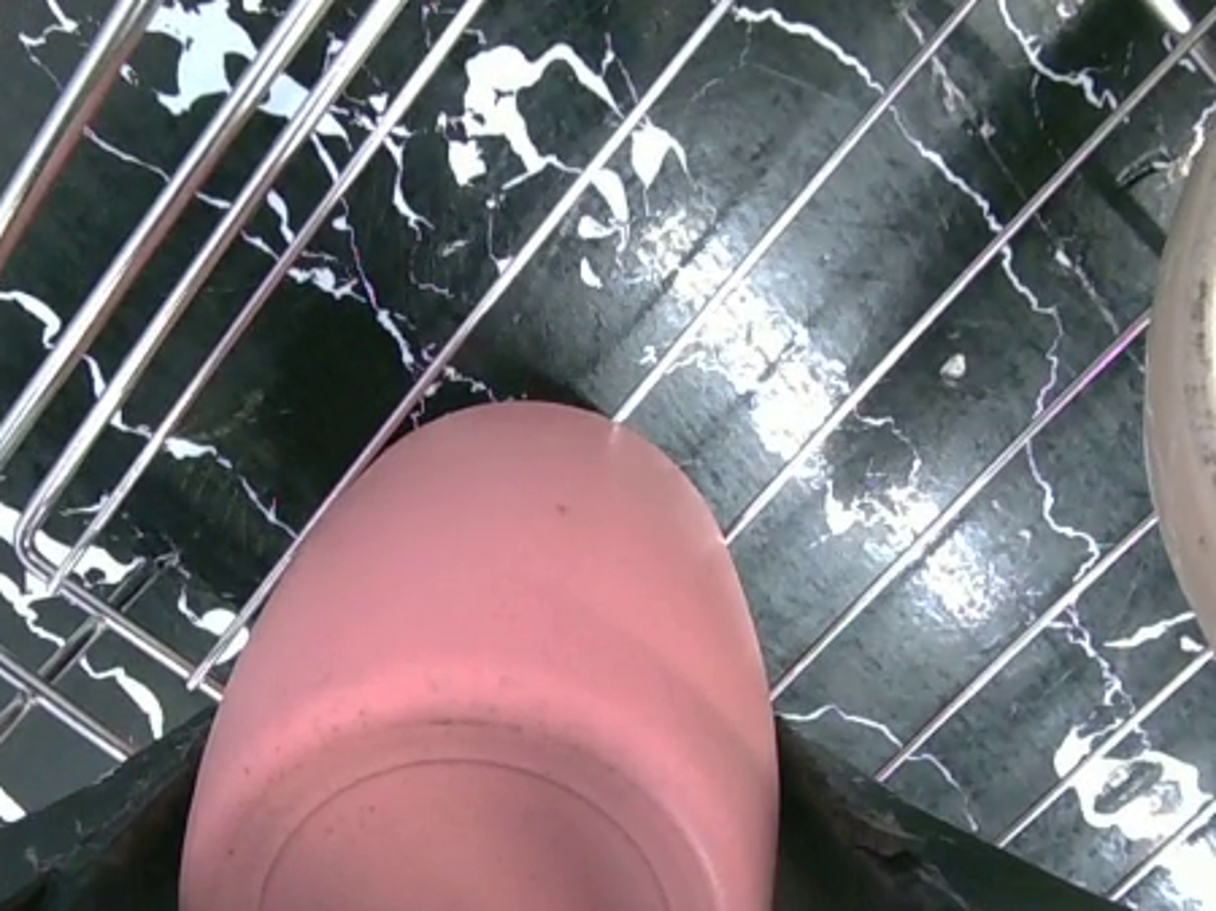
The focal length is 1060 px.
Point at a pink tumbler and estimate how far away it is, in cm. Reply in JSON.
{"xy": [476, 885], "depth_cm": 9.5}
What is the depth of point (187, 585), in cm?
22.0
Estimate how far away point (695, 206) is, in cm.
19.8
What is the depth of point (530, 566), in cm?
11.0
